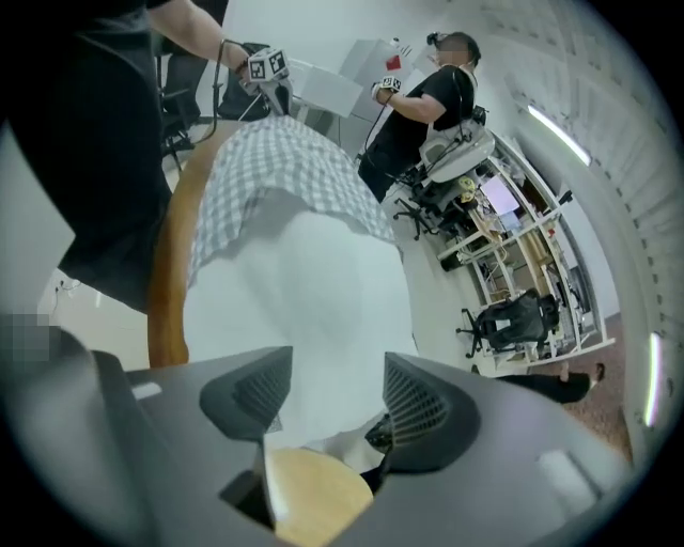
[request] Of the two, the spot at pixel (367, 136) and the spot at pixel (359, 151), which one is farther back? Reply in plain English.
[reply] That would be the spot at pixel (359, 151).
